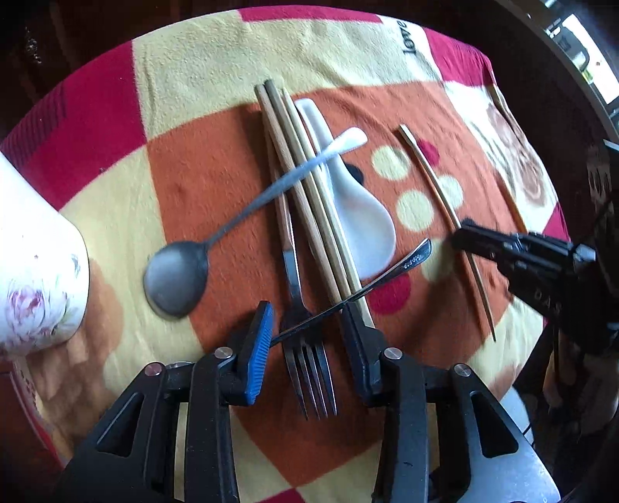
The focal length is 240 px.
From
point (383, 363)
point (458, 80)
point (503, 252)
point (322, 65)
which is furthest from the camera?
point (458, 80)

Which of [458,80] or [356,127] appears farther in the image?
[458,80]

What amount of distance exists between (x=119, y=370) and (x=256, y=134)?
0.600 ft

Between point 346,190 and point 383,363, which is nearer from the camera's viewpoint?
point 383,363

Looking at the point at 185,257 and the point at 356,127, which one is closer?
the point at 185,257

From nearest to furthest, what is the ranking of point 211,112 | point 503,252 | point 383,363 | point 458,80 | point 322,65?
1. point 383,363
2. point 503,252
3. point 211,112
4. point 322,65
5. point 458,80

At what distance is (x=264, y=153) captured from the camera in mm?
148

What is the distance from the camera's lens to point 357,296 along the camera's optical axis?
12.8cm

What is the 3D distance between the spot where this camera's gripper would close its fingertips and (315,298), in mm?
11

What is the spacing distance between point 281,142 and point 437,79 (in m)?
0.256

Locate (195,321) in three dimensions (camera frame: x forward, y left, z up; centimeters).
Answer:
(12.0, 6.2, -3.8)

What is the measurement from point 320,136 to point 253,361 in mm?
140

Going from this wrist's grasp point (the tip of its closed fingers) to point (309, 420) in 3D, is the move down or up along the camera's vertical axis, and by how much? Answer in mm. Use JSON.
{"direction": "down", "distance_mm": 66}

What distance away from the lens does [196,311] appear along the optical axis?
121 mm

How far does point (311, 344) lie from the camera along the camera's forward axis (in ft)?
0.419

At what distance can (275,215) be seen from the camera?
0.464 feet

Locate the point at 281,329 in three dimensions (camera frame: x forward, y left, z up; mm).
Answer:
(128, 14, -43)

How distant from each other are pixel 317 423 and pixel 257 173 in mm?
161

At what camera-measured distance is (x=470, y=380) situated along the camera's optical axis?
55 mm

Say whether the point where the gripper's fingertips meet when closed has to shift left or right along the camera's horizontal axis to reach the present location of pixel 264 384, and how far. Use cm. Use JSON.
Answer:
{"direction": "left", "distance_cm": 2.3}

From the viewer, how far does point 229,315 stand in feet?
0.408

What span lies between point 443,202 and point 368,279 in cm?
10.4

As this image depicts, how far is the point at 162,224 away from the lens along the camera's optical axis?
0.416 feet

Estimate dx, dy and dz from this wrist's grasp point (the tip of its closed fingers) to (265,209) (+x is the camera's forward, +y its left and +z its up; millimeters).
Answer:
(10, 25, 61)

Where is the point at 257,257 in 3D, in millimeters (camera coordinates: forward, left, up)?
(134, 28, -3)

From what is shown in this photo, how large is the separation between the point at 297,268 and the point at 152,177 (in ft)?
0.378

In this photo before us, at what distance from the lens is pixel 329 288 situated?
0.132m
